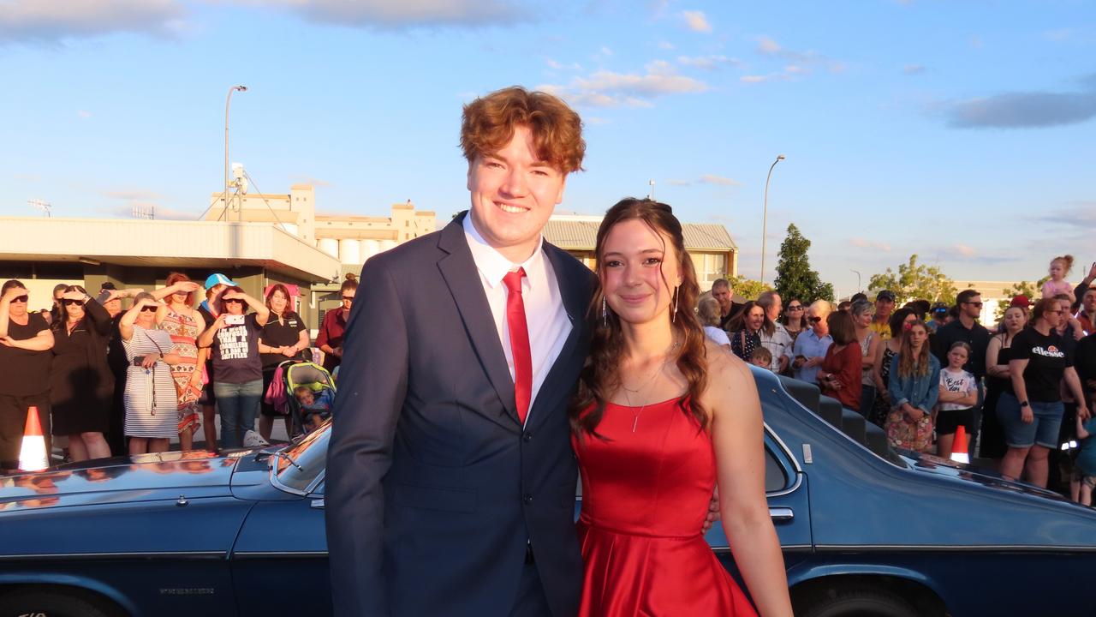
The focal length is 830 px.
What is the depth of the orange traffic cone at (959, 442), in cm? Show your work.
Edge pixels: (963, 425), (957, 462)
Physical span ≈ 25.3 cm
Apparent span = √((963 - 957)² + (462 - 425)²) = 37 px
Depth = focal length × physical span / apparent span = 830 × 25.3 / 37 = 567.5 cm
